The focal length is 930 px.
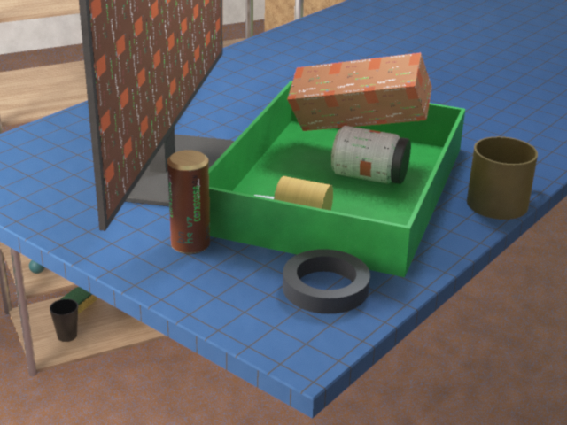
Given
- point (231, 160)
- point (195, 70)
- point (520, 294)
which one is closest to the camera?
point (231, 160)

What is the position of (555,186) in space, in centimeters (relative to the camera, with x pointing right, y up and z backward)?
(42.2, 4.1, -144.7)

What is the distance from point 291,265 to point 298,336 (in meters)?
0.12

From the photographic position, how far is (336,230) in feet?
4.01

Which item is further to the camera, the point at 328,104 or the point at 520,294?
the point at 520,294

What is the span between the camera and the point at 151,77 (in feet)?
4.17

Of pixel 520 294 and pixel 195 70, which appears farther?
pixel 520 294

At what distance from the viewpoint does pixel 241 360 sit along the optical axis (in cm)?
107.1

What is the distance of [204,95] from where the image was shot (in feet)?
5.63

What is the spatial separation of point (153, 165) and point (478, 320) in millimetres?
1493

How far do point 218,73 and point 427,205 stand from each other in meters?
0.66

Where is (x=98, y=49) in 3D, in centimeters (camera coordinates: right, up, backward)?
(-20.9, 18.5, -106.3)

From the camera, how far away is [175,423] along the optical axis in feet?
7.46

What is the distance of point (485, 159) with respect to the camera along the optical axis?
132.3cm

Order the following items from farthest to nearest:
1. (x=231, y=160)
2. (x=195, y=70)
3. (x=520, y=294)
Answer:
1. (x=520, y=294)
2. (x=195, y=70)
3. (x=231, y=160)

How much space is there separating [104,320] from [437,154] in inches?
54.08

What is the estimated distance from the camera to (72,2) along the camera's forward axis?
2060 millimetres

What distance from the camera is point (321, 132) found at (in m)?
1.59

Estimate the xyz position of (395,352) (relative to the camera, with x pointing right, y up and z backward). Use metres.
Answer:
(0.303, -0.380, -2.525)

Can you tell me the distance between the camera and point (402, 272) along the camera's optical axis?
1218 mm

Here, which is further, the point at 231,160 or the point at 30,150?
the point at 30,150

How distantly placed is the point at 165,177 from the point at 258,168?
148 millimetres

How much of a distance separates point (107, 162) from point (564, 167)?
761 mm
